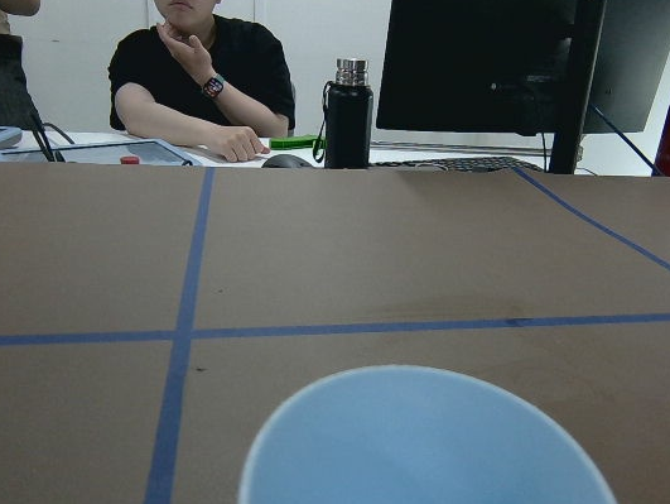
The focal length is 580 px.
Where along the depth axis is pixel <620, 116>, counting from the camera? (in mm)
I'd say 962 mm.
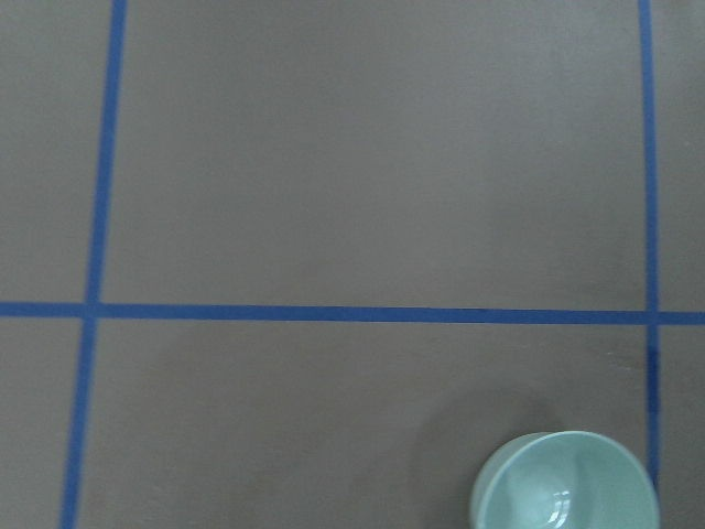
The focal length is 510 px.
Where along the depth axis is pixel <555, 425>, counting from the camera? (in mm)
I'd say 368 mm.
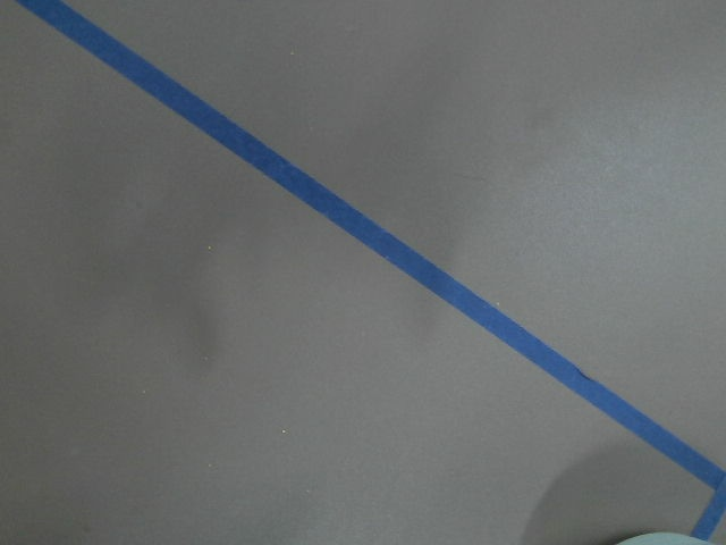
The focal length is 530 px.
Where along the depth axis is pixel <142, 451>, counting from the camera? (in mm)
I'd say 209 mm.
